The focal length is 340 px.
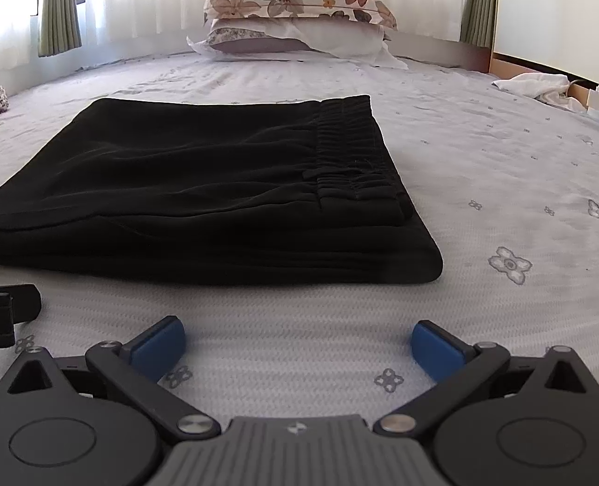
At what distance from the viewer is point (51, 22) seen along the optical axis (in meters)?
1.14

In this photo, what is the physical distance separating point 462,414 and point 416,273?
12.1 centimetres

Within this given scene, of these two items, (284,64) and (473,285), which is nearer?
(473,285)

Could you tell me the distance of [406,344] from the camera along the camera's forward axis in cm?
13.8

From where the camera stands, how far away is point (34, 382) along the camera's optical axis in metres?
0.07

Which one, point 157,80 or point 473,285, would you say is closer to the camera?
point 473,285

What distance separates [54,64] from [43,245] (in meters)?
2.00

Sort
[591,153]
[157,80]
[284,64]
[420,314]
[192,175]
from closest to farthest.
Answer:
[420,314], [192,175], [591,153], [157,80], [284,64]

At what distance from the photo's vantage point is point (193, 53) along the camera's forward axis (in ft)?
4.71

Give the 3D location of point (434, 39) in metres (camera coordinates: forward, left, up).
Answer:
(1.487, -0.703, 1.061)

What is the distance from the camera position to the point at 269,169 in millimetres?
233

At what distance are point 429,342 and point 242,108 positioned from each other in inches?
10.87

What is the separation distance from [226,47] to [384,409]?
128.2cm

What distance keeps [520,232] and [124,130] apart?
1.204 ft

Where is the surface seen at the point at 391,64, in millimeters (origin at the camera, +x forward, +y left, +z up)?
(1127, -338, 657)

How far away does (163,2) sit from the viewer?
1.33 m

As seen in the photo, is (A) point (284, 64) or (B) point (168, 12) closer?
(A) point (284, 64)

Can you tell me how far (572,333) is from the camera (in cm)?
13.6

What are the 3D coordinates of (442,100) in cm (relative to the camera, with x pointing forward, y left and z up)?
(62.3, -29.3, 29.1)

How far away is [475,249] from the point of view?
0.20 m

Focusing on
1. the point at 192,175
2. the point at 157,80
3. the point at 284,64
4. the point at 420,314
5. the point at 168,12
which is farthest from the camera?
the point at 168,12

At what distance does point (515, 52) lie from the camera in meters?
1.17

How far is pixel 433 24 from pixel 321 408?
6.213 feet
